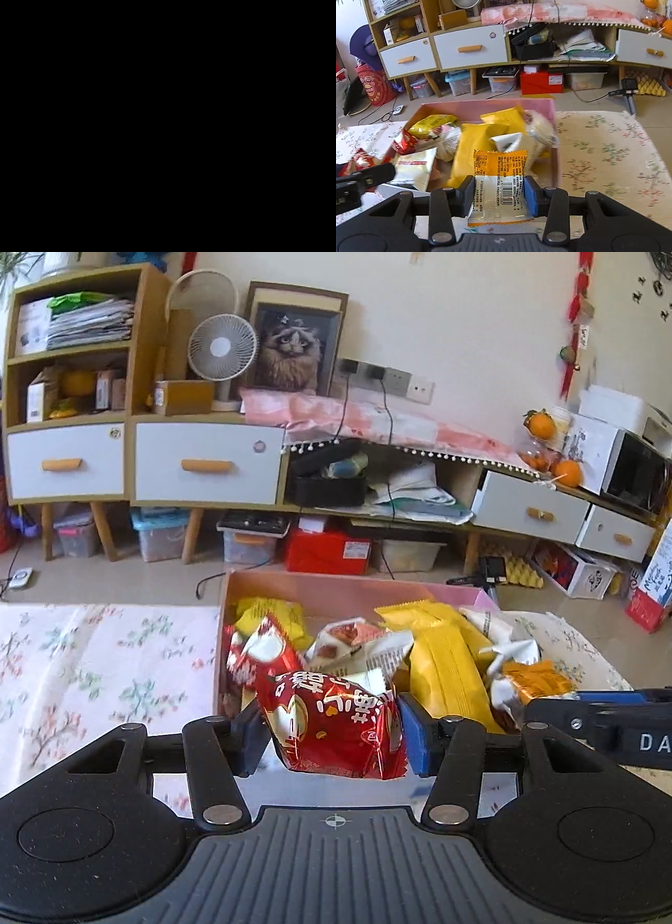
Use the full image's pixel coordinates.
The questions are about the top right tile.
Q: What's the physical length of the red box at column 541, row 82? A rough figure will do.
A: 232 mm
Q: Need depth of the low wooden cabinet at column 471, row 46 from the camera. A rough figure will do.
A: 897 mm
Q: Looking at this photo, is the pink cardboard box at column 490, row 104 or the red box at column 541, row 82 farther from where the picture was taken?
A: The red box
